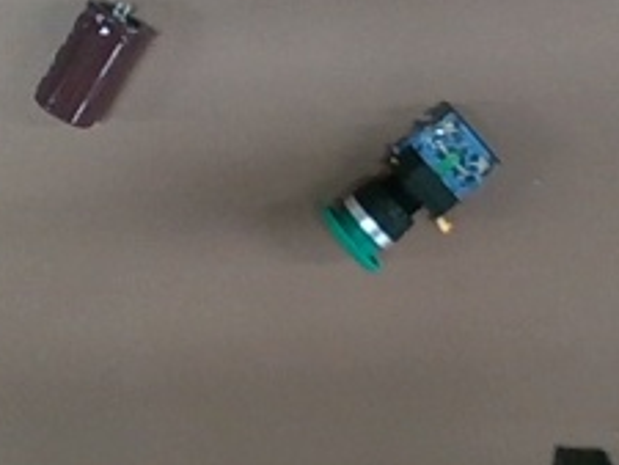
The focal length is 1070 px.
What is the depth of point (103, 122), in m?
0.49
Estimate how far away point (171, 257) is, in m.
0.50
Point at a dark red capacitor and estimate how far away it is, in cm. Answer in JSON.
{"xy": [105, 42], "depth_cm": 46.0}
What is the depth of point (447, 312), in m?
0.51
